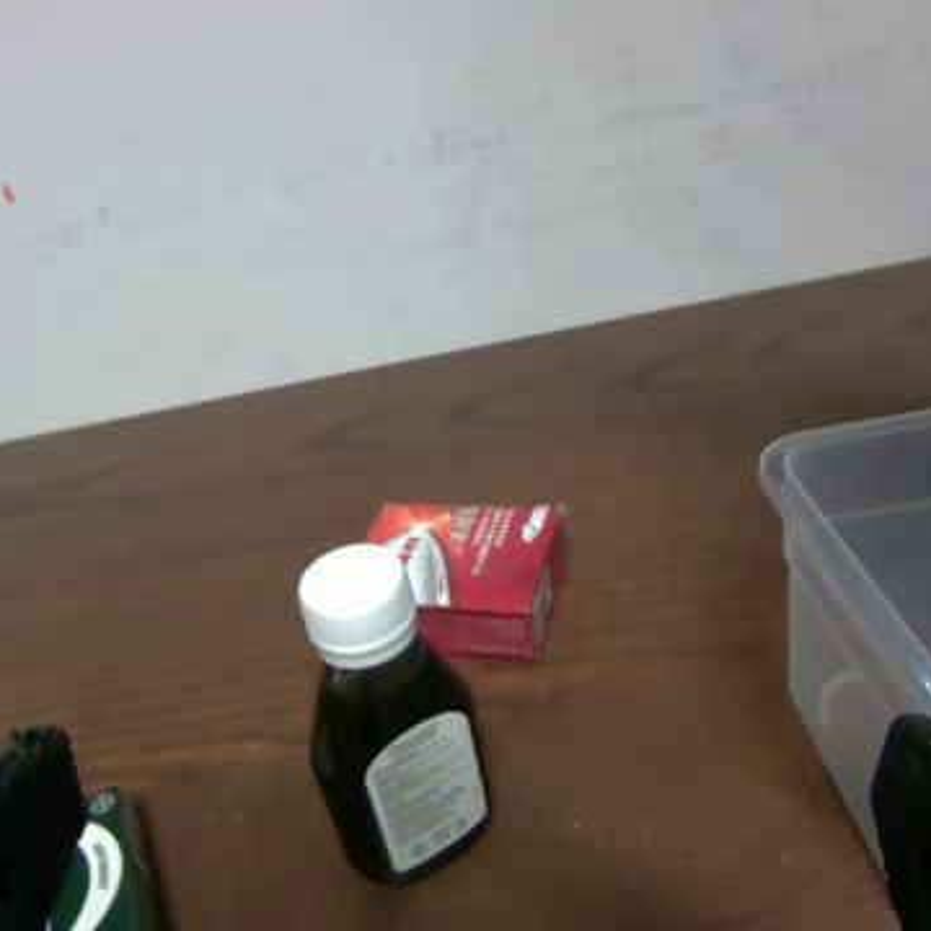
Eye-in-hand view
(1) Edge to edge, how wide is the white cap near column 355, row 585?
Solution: roughly 1.1 inches
